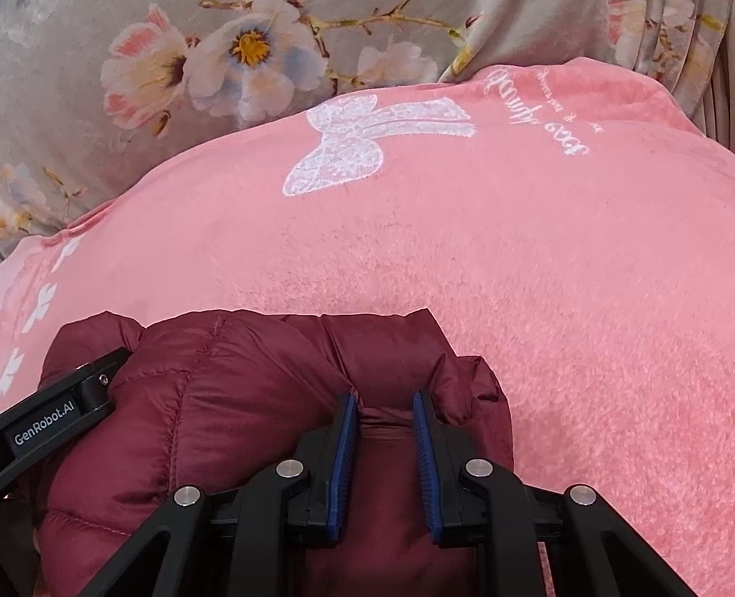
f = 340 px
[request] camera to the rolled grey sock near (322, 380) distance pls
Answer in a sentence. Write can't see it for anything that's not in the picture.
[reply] can't see it
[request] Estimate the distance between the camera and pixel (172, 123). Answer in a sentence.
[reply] As far as I can tell, pixel (172, 123) is 45.1 cm from the camera.
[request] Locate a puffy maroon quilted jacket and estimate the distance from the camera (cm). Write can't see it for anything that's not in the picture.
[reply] (231, 408), 10.2 cm
